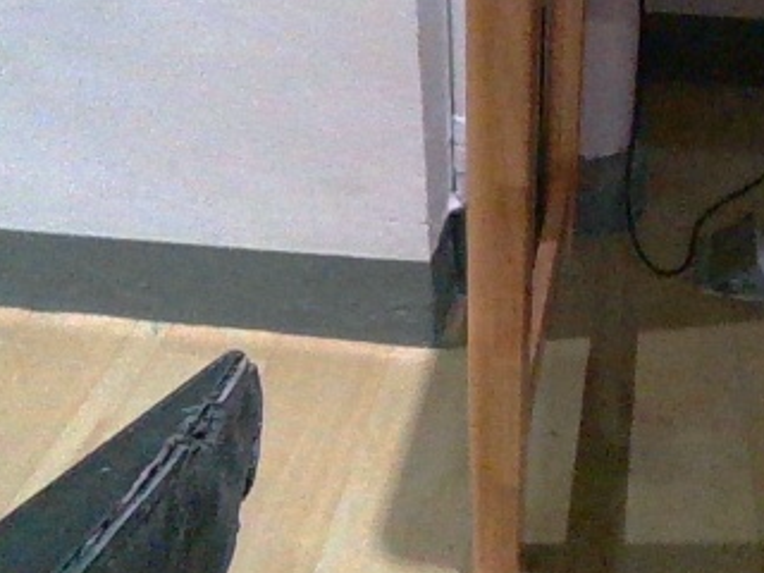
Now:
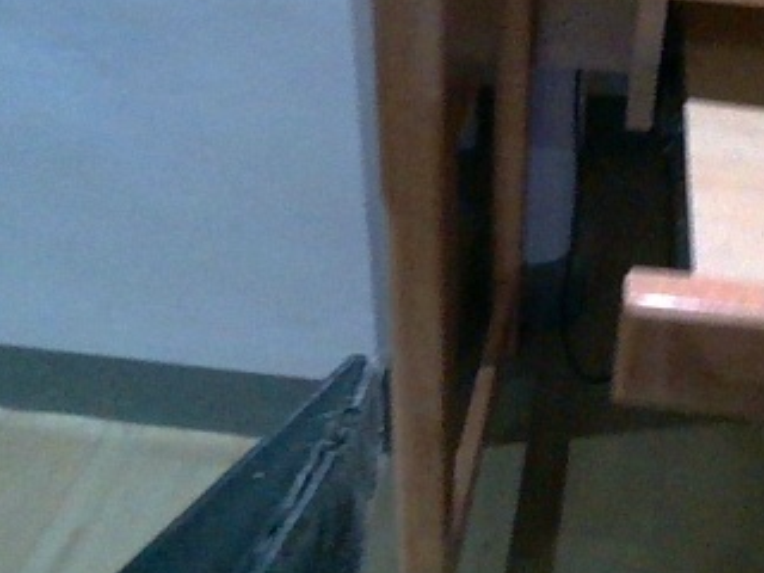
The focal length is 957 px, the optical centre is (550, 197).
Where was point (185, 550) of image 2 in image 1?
on the gripper
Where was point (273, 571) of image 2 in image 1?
on the gripper
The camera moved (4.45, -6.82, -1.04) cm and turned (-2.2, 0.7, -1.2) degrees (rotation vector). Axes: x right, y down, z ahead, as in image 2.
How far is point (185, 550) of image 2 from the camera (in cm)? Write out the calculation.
In image 1: it moves with the camera, so can't triangulate
Depth ≈ 7.1 cm
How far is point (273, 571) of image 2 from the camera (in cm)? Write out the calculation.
In image 1: it moves with the camera, so can't triangulate
Depth ≈ 7.0 cm
